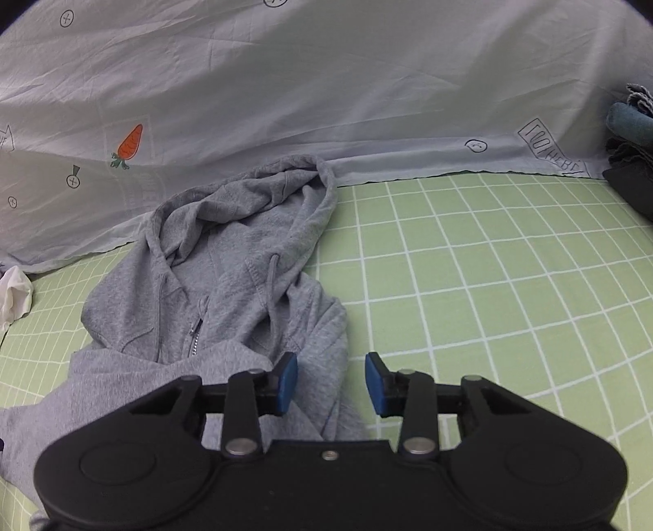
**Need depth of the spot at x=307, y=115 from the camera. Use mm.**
Approximately 322 mm.

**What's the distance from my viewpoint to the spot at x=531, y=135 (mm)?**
298 mm or so.

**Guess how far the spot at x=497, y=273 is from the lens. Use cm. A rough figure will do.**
22 cm or so.

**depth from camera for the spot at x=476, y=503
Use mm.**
The depth is 37 mm.

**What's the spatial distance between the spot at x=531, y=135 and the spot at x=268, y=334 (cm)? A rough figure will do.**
About 39 cm, straight-line.

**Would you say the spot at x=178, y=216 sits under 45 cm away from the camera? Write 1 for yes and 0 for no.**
1

